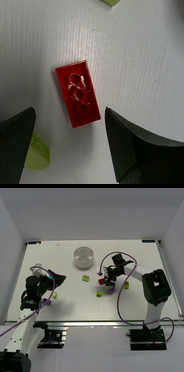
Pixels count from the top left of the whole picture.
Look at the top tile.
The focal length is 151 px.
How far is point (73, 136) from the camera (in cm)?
18.2
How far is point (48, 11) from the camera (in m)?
0.153
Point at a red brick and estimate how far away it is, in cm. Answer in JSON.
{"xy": [78, 94], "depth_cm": 15.4}
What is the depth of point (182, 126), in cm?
20.4
